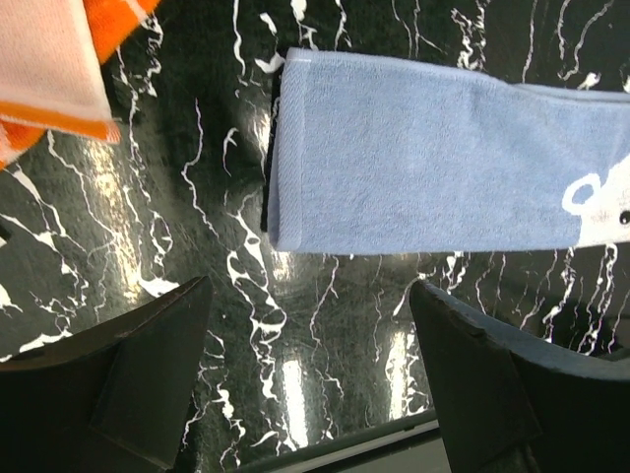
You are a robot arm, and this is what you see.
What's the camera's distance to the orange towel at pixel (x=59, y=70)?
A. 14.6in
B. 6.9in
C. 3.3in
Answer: B.
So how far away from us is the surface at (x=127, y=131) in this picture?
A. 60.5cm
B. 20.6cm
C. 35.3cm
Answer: B.
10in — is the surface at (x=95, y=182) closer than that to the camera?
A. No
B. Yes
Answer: B.
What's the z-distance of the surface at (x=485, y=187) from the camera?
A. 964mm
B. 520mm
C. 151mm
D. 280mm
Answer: D.
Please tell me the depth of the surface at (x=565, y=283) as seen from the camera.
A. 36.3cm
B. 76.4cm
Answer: A.
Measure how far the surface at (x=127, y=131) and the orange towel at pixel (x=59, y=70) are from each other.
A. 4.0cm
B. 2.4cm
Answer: A.
